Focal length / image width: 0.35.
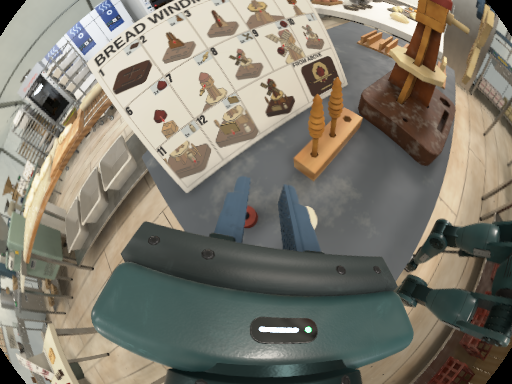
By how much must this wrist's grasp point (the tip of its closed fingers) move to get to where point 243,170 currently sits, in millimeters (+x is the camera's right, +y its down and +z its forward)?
(-28, -35, 150)

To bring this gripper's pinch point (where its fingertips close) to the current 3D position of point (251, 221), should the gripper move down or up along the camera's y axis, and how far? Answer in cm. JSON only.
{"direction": "down", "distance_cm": 4.2}

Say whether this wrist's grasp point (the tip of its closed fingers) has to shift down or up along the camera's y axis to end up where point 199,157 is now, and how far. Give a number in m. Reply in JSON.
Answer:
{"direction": "up", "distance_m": 0.057}

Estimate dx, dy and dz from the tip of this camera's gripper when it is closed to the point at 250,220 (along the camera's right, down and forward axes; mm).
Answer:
(-15, 41, 99)

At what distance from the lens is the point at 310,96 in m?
0.311

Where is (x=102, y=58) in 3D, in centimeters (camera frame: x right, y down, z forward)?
(-23.6, -20.6, 14.9)

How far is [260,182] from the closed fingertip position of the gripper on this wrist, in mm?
135

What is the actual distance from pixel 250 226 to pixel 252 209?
2.5 cm

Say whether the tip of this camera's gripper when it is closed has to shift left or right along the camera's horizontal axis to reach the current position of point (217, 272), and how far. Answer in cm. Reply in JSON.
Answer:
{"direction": "left", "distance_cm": 1.9}

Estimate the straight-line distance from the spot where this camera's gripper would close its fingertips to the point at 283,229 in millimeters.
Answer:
44

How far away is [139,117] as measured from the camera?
22.1cm

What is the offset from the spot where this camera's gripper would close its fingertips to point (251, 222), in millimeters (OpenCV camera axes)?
(-14, 44, 98)

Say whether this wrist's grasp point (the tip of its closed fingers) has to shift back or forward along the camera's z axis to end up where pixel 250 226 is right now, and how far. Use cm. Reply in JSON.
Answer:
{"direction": "forward", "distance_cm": 10.2}

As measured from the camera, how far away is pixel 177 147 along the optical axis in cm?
26.7

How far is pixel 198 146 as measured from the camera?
0.280 meters

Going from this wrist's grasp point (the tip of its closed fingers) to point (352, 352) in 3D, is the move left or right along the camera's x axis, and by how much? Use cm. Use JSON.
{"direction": "right", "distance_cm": 2.0}

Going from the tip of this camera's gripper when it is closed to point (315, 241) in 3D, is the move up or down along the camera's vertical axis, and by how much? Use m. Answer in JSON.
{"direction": "down", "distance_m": 0.028}

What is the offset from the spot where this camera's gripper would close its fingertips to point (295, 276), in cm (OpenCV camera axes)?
(0.6, 3.0, -9.7)
